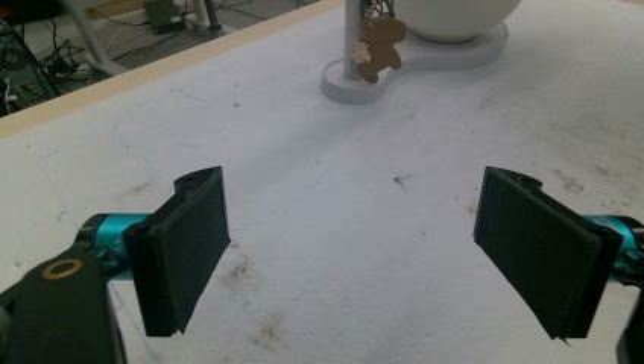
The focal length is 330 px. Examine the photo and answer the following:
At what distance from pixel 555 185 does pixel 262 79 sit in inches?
10.06

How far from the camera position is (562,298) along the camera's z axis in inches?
2.85

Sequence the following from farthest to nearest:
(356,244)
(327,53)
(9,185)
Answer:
(327,53)
(9,185)
(356,244)

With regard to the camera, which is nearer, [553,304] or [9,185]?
[553,304]

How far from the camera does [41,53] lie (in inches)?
61.23

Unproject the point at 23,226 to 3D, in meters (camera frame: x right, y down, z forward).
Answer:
(-0.183, 0.027, 0.201)

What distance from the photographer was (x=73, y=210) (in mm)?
209

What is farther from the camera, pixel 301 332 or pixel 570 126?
pixel 570 126

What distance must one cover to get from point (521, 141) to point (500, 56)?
143mm

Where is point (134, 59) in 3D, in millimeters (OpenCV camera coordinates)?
(-906, -591, 1578)

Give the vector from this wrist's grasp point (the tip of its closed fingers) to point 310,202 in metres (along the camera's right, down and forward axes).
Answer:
(-0.017, 0.006, 0.100)

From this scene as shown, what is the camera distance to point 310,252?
7.42 inches

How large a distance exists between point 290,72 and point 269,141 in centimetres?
10.7

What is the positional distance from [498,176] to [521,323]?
108 millimetres

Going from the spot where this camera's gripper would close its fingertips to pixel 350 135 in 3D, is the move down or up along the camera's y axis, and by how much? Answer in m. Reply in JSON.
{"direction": "up", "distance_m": 0.044}

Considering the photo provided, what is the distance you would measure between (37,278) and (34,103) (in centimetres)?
155.1

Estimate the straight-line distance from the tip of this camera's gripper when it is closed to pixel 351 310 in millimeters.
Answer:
77

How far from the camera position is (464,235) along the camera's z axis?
0.642 feet

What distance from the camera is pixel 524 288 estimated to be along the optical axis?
8.5 cm

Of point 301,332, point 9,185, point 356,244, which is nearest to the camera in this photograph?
point 301,332

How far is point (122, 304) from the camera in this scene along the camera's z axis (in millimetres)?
167

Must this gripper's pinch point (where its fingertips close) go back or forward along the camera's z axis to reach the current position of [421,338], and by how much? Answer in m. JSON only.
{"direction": "forward", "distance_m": 0.043}

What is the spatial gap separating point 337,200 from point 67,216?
171 mm

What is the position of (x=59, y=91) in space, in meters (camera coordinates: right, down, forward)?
(-1.084, -0.374, 1.351)

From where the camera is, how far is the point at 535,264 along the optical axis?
3.19 inches

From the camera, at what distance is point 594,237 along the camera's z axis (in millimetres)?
65

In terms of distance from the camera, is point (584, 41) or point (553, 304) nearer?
point (553, 304)
